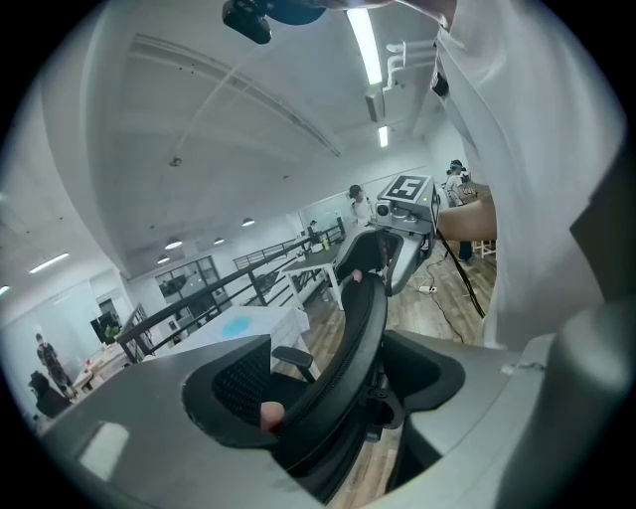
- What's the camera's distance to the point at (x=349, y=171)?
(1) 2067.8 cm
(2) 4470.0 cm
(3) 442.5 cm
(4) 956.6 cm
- 3
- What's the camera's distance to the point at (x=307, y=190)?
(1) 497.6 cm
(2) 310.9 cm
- 1
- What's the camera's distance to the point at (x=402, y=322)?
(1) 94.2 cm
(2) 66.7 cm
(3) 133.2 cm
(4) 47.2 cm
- 3
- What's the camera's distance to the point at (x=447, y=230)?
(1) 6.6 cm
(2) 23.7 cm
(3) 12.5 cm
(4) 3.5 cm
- 2
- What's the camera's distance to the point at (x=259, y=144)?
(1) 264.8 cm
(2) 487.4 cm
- 1
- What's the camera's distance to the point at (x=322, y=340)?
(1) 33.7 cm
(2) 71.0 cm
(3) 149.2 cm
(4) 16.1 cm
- 3
